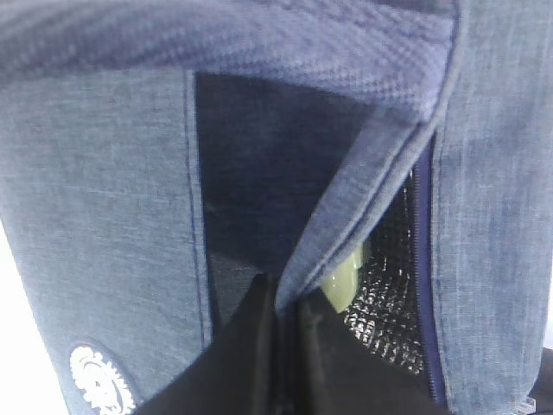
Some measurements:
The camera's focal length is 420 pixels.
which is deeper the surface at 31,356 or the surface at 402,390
The surface at 31,356.
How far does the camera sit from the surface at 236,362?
7.5 cm.
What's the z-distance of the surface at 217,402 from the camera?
6.3 cm.
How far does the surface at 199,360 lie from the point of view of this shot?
7.7 cm.
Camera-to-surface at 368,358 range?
7.8 cm.
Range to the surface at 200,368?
7.4 cm.
